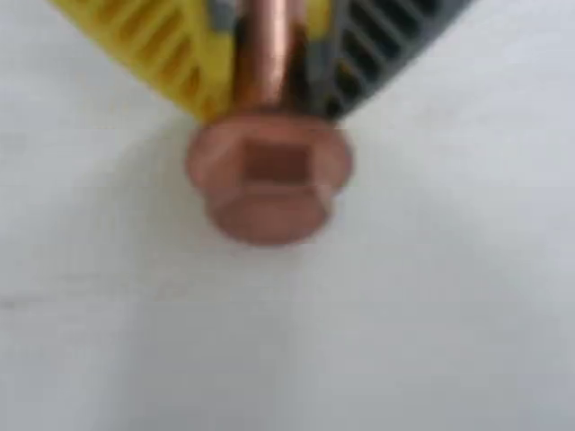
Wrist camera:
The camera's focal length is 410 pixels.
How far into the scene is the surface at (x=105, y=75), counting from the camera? 117 mm
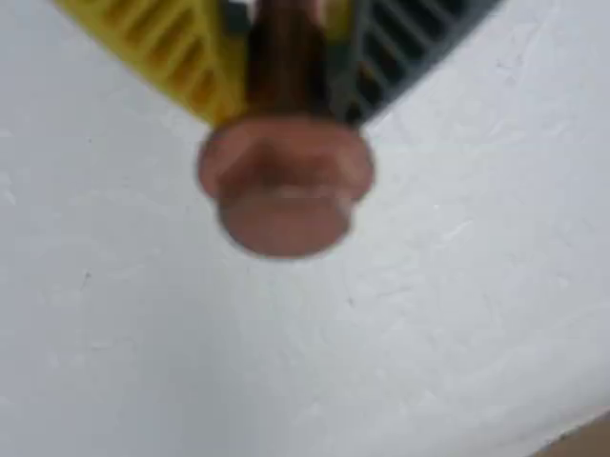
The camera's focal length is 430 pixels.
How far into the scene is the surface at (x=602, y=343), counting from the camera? 240 mm
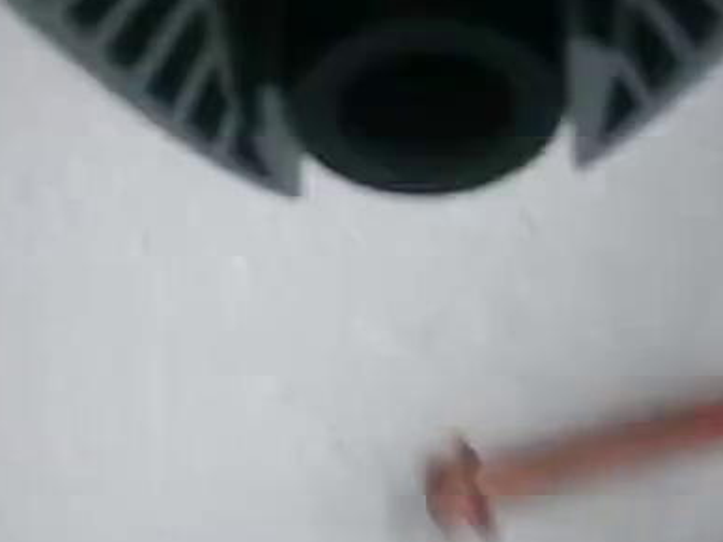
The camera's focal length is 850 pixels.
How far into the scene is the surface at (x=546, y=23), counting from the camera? 83 mm
